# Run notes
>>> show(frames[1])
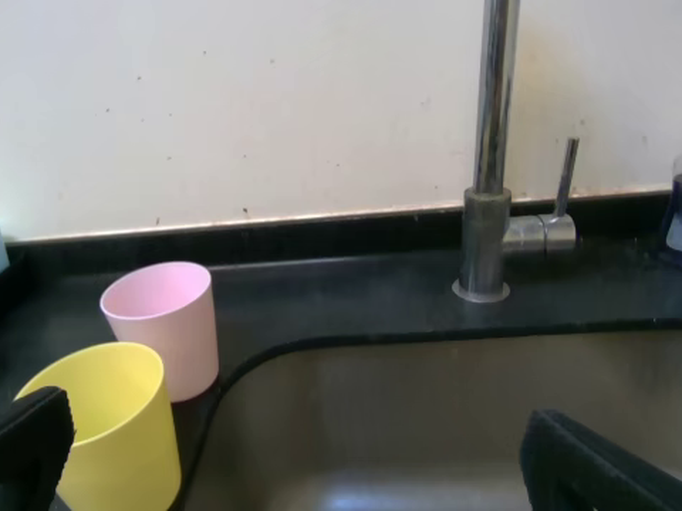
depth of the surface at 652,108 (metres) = 0.501
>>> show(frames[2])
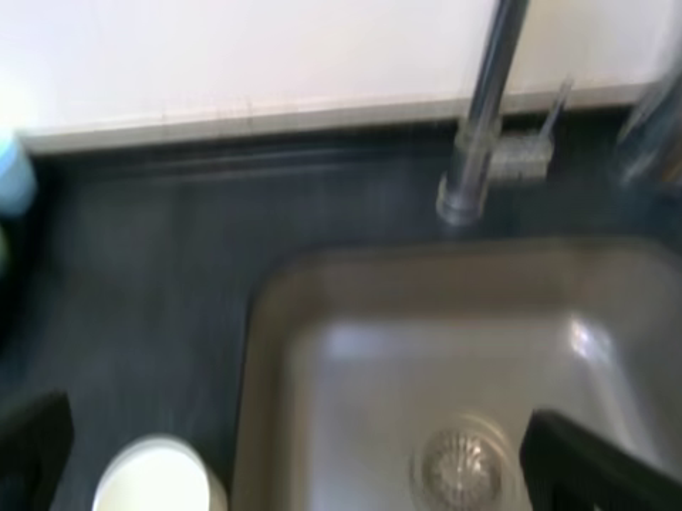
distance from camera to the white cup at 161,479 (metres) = 0.264
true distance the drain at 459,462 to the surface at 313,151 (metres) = 0.364
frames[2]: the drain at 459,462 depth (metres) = 0.373
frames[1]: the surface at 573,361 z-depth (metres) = 0.390
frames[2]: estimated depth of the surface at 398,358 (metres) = 0.428
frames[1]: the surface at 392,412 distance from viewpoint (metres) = 0.397
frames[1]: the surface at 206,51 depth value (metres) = 0.443
